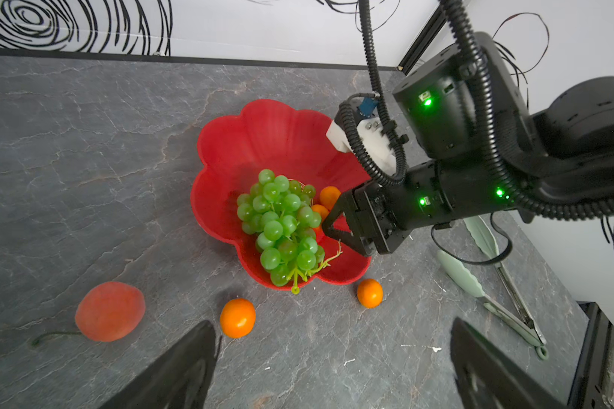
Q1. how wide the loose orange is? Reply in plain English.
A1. For the loose orange, the width is 32 mm.

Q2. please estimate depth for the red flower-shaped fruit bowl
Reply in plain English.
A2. The distance between the camera and the red flower-shaped fruit bowl comes out to 361 mm.

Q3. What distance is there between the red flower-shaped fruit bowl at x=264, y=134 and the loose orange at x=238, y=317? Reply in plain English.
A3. Going straight from the red flower-shaped fruit bowl to the loose orange covers 224 mm.

